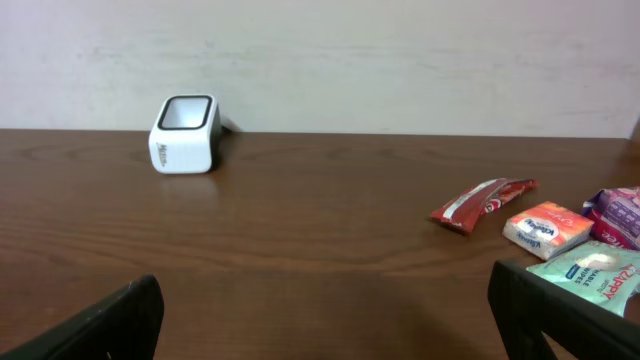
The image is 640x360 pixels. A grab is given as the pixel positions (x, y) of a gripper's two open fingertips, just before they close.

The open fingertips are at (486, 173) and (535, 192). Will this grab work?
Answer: No

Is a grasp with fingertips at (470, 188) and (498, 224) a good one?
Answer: Yes

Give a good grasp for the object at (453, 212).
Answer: [[456, 194], [508, 218]]

